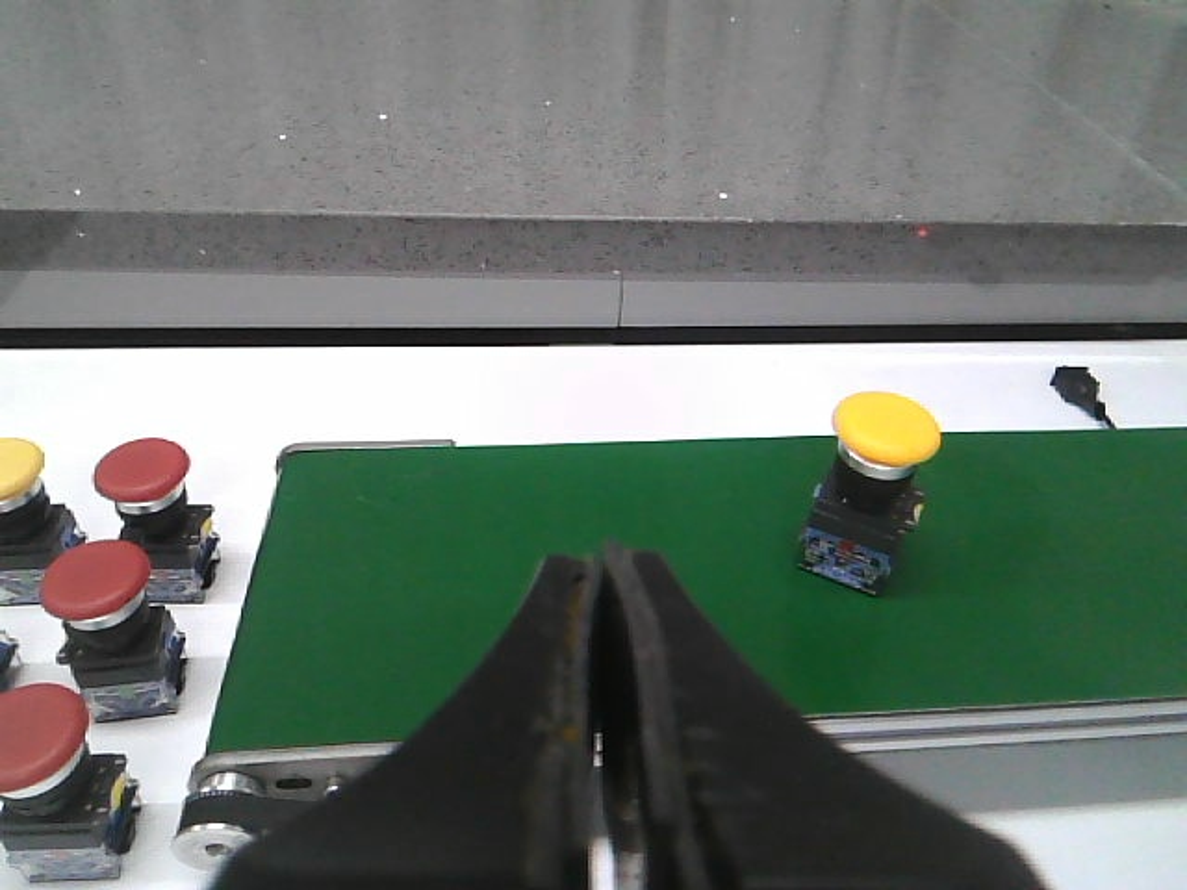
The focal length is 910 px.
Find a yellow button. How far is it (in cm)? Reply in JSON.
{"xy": [883, 427], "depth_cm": 32.8}
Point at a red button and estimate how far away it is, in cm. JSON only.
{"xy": [43, 714], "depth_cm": 29.9}
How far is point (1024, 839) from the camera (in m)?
0.36
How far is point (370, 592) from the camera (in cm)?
35.2
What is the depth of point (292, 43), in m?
0.78
